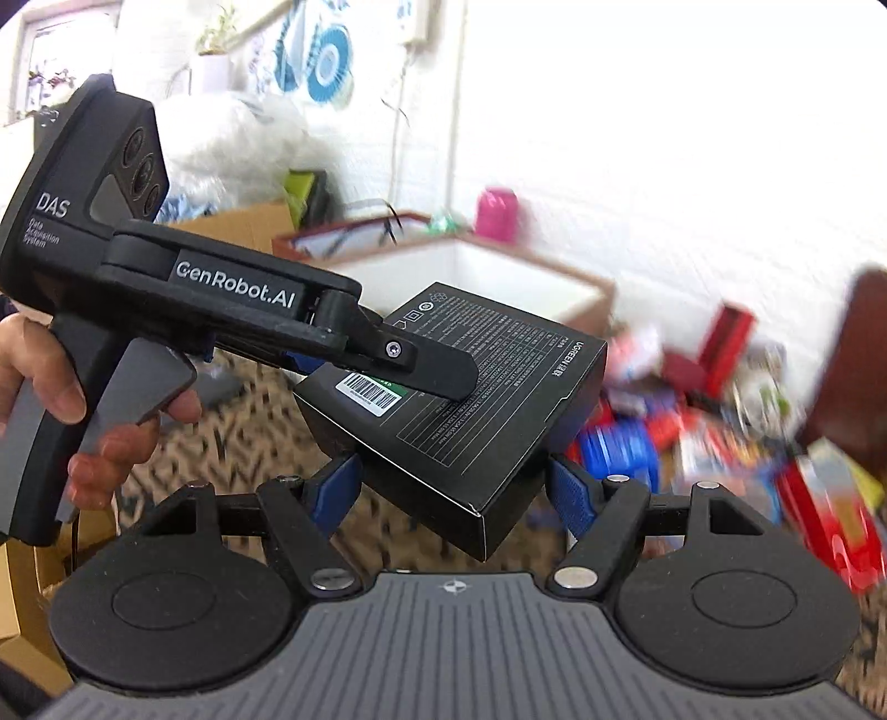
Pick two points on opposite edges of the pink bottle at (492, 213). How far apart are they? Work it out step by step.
Real span ≈ 6.0 cm
Endpoints: (477, 212), (517, 217)
Span in the image = √((517 − 477)² + (217 − 212)²) = 40 px
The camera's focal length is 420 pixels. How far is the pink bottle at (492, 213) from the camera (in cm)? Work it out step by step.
Depth = focal length × real span ÷ span in the image = 420 × 6.0 ÷ 40 = 63.0 cm
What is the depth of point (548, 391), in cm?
14.2
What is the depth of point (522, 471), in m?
0.121
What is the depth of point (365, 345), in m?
0.093
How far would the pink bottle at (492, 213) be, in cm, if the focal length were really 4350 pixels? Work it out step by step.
Depth = focal length × real span ÷ span in the image = 4350 × 6.0 ÷ 40 = 652.5 cm
